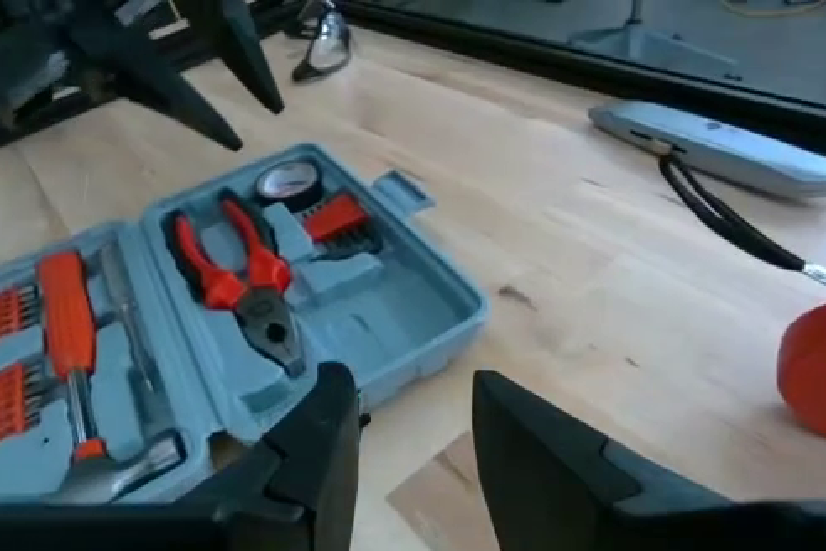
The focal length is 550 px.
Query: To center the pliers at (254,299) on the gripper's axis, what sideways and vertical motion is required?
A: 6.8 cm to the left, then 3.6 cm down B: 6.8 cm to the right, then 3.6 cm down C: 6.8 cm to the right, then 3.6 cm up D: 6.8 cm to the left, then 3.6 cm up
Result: A: 6.8 cm to the left, then 3.6 cm down
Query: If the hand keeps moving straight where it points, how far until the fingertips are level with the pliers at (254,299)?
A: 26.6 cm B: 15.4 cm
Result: B: 15.4 cm
